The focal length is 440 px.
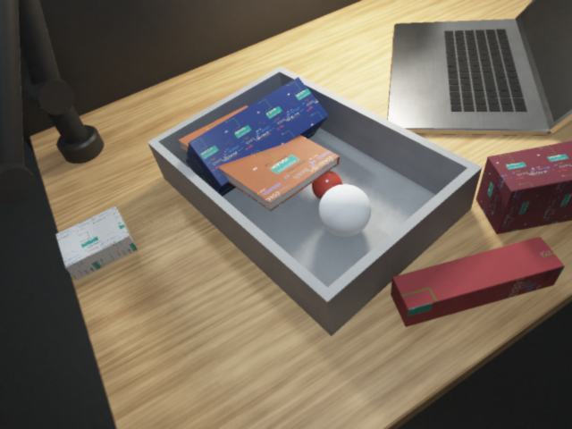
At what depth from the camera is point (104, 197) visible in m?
0.698

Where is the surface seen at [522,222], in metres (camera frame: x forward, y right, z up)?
(0.544, 0.291, -0.010)

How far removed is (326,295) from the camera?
44.4 cm

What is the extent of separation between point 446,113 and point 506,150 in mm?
111

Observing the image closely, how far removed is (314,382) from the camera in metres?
0.463

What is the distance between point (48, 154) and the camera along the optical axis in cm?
79.6

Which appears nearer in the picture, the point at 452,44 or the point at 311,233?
the point at 311,233

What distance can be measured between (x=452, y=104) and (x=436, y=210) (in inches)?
11.53

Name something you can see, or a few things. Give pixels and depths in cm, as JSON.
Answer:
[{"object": "box", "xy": [95, 243], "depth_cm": 59.3}, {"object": "ball", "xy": [344, 210], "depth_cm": 53.4}]

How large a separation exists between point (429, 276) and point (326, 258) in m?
0.131

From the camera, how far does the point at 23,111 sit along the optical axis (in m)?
0.809

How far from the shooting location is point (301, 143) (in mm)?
632

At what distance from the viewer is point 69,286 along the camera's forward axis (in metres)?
1.689

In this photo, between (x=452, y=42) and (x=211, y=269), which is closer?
(x=211, y=269)

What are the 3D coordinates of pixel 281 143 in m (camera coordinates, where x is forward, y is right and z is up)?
(0.630, -0.007, 0.101)

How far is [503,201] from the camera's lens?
521 mm

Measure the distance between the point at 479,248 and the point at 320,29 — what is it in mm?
639

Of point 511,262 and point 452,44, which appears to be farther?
point 452,44
